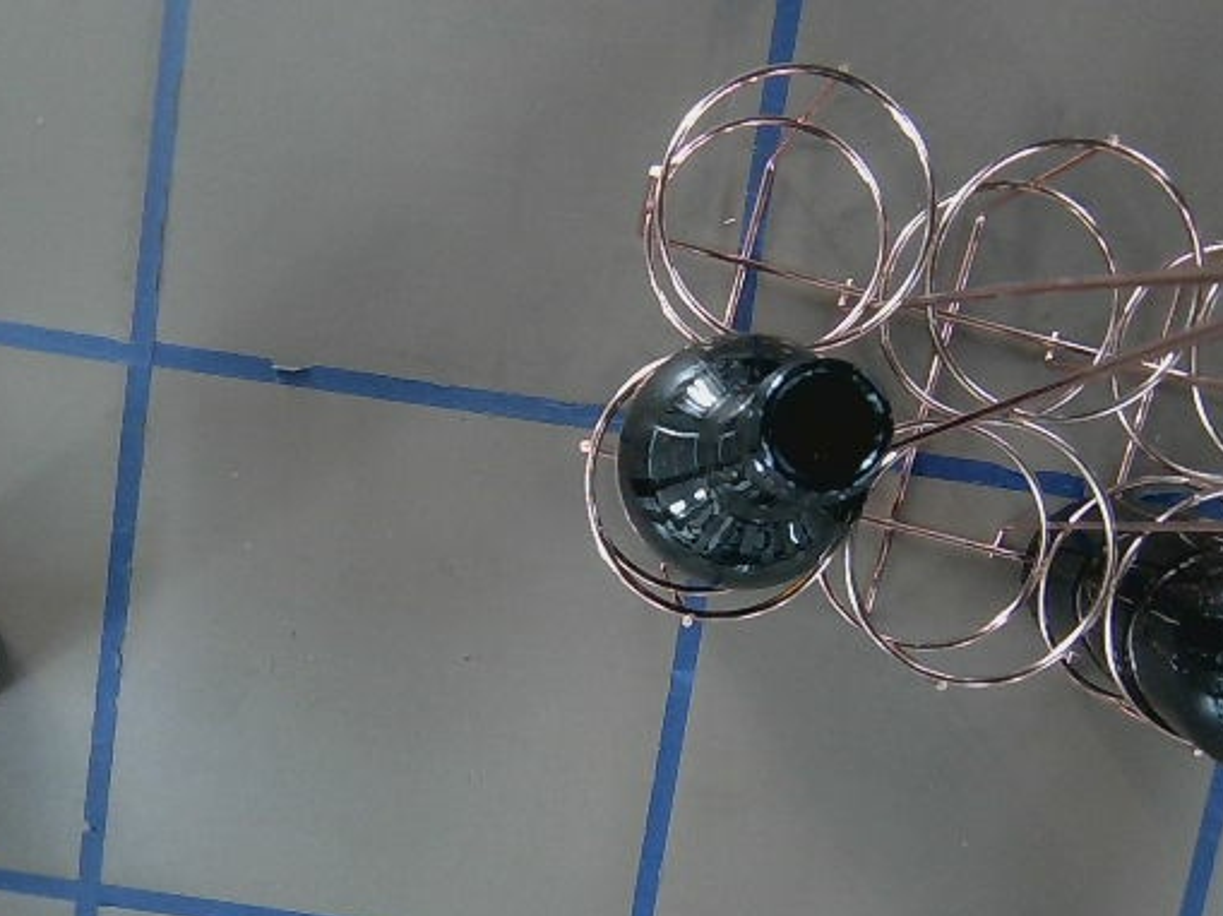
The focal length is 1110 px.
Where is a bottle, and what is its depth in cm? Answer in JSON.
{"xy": [758, 438], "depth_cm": 21.2}
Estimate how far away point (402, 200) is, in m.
0.453
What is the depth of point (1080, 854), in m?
0.484
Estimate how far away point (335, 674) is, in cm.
47.8
